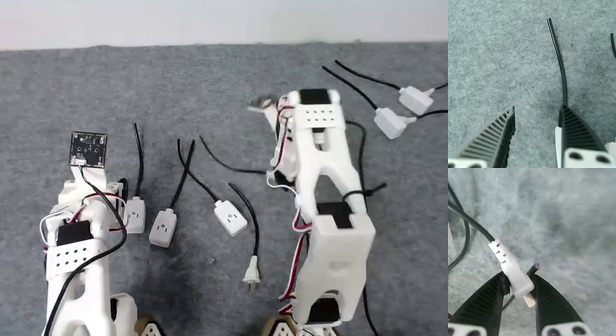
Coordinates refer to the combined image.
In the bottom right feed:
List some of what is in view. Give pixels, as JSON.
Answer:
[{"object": "white two-prong plug", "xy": [513, 271]}]

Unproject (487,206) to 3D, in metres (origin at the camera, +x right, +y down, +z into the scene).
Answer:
(-0.039, -0.040, 0.138)

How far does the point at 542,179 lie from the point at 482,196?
52 mm

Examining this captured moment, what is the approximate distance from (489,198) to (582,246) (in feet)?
0.310

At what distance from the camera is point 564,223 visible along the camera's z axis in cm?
13.9

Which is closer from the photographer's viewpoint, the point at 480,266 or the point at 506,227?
the point at 506,227

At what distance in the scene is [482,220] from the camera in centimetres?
14.5

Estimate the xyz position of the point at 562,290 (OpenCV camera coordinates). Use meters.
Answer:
(0.035, 0.045, 0.184)

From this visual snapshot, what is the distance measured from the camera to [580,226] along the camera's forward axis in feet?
0.457

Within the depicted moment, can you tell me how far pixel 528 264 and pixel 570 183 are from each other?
0.284 feet

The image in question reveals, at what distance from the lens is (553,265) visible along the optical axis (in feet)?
0.545

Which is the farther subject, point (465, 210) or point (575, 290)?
point (575, 290)

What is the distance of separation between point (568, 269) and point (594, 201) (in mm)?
71

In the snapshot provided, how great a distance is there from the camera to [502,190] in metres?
0.129

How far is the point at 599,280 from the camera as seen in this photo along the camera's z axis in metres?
0.171

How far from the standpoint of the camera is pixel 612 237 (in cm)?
14.3

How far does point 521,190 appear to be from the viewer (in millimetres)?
127

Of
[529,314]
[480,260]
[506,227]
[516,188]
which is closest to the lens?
[516,188]
